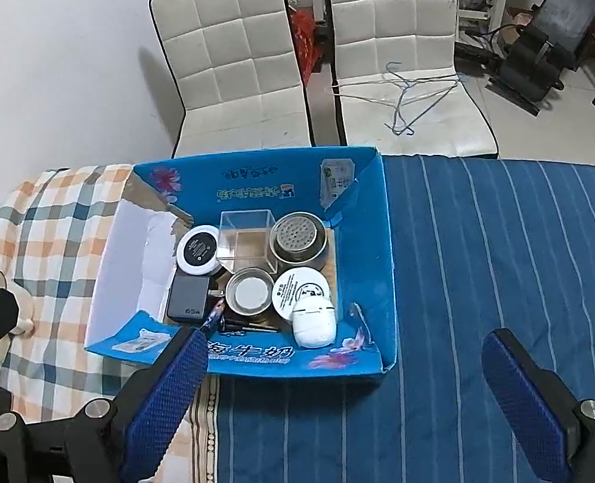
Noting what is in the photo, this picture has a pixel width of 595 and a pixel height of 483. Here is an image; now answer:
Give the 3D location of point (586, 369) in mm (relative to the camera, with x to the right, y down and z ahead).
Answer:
(353, 167, 332)

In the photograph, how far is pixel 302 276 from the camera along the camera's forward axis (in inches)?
16.24

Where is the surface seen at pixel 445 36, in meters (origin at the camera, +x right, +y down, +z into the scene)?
(0.428, -0.617, 0.908)

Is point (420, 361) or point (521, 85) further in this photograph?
point (521, 85)

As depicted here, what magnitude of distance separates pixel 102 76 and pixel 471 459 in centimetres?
115.9

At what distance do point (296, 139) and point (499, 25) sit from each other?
1.479 meters

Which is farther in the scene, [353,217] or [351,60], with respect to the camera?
[351,60]

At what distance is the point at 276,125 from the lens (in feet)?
3.270

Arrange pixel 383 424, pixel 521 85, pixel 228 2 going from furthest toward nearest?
1. pixel 521 85
2. pixel 228 2
3. pixel 383 424

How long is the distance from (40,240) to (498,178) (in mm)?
770

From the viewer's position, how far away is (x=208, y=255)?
45.7 cm

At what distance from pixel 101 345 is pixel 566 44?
1.867 m

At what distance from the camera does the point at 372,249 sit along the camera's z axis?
372mm

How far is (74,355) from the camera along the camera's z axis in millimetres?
454

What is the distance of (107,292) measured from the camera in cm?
39.6

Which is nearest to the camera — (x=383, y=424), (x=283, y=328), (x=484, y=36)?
(x=383, y=424)

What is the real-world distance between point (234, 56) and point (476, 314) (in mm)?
939

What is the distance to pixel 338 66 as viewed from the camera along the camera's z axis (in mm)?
996

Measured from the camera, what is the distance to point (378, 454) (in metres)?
0.348

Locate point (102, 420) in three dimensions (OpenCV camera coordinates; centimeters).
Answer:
(-4.7, 4.2, 7.1)

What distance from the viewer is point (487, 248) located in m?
0.432

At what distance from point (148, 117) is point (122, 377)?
0.962 metres

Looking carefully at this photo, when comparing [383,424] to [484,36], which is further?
[484,36]
